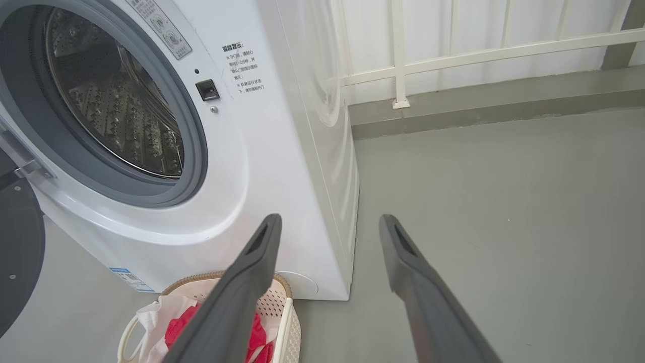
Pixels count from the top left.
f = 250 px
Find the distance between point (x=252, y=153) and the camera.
Estimated at 12.0 in.

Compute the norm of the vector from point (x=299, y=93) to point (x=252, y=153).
Just about 3.6 in.

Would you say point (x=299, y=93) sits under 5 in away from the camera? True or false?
false

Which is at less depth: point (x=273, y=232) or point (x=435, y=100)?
That's point (x=273, y=232).

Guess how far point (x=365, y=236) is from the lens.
Roughly 26.0 in.

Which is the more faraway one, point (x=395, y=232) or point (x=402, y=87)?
It's point (x=402, y=87).

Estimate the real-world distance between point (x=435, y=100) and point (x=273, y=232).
Roughly 48.2 in.

